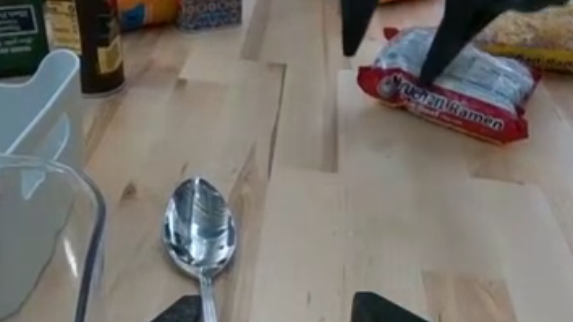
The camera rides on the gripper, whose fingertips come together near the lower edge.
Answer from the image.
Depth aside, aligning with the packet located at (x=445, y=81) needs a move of 14.2 centimetres right and 2.3 centimetres up.
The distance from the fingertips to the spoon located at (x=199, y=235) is 16.5 centimetres.
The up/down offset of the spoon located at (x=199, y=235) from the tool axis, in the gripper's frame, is 4.3 centimetres down.
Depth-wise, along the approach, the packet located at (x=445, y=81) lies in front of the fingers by 28.8 centimetres.
